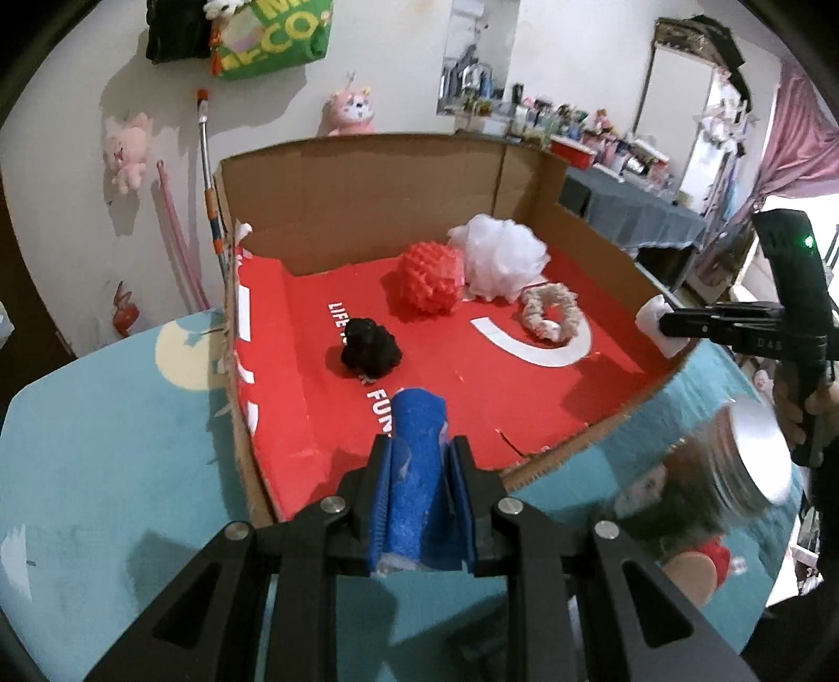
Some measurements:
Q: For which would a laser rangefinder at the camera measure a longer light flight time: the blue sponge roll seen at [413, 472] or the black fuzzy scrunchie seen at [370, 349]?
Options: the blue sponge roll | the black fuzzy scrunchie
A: the black fuzzy scrunchie
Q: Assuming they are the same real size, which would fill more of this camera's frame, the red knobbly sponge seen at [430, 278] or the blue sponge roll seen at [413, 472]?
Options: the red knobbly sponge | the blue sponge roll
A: the blue sponge roll
